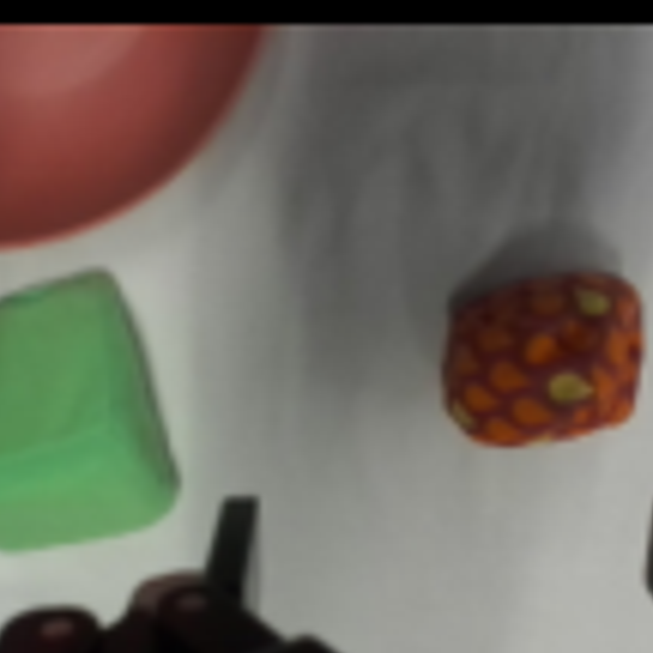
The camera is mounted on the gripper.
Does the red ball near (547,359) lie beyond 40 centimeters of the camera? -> Nope.
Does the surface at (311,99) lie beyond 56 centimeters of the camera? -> Nope.
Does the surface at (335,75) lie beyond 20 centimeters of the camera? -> Yep.
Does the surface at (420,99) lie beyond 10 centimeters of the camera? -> Yep.
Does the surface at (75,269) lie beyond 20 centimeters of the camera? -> Yep.
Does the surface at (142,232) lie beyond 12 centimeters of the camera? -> Yep.
